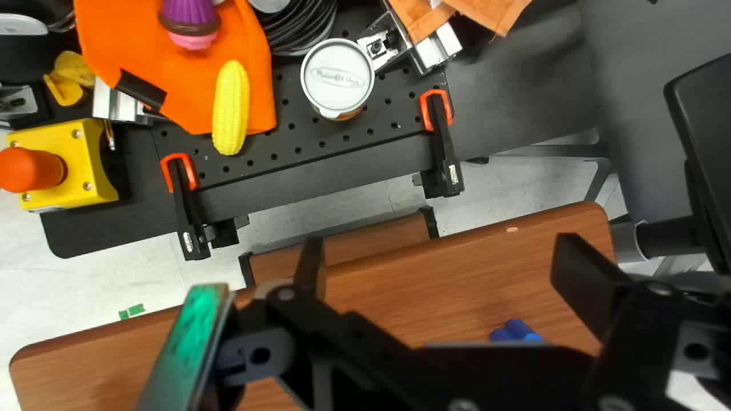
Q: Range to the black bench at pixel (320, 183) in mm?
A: about 445 mm
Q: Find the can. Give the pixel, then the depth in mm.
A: (337, 78), 382 mm
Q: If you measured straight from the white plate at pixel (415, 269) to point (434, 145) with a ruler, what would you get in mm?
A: There isn't a white plate in this view.
